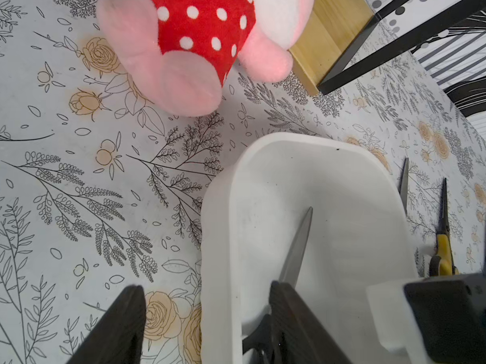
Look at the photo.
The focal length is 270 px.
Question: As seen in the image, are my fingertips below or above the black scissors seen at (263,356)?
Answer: above

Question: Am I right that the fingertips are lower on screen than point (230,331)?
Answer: no

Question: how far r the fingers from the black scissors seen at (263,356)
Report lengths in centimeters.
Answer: 14

